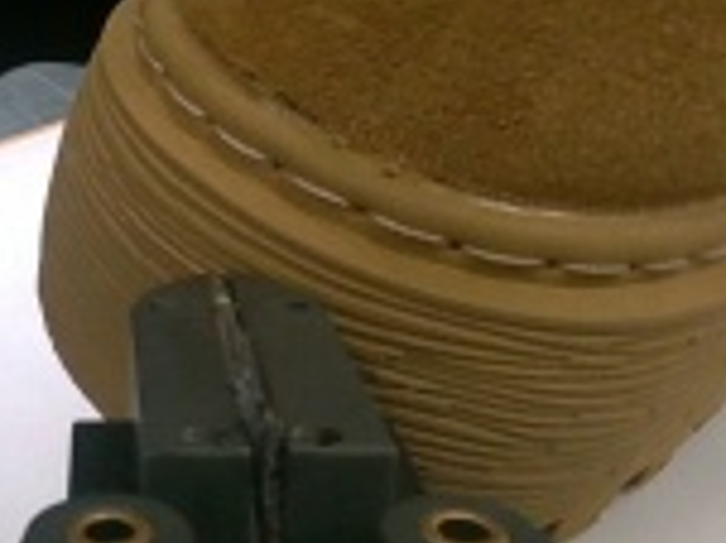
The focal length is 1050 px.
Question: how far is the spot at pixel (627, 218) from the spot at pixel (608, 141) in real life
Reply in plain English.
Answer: I get 0.4 inches.

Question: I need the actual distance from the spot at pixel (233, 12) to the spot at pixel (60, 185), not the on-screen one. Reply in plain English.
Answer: Approximately 1.4 inches.

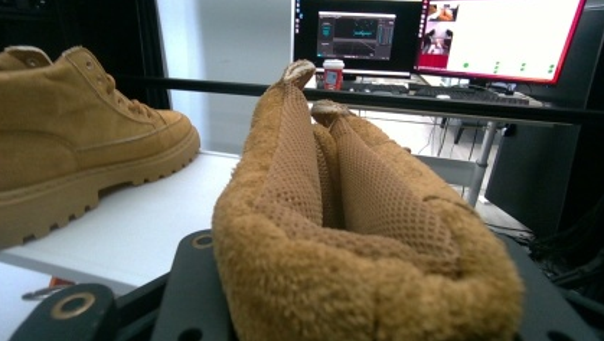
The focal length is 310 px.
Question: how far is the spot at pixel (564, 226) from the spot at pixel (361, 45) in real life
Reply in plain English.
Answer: I get 47.0 inches.

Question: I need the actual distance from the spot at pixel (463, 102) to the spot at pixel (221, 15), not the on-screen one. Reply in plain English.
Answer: Approximately 49.4 inches.

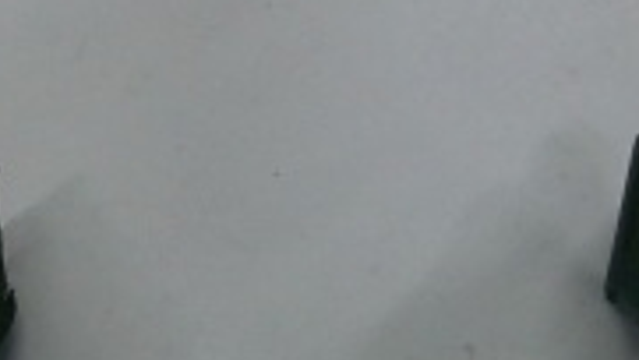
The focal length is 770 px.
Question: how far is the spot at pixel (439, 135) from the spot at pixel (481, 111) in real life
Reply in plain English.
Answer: I get 0.3 inches.

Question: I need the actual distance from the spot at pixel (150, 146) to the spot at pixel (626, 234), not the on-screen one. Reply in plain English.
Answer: Approximately 2.5 inches.

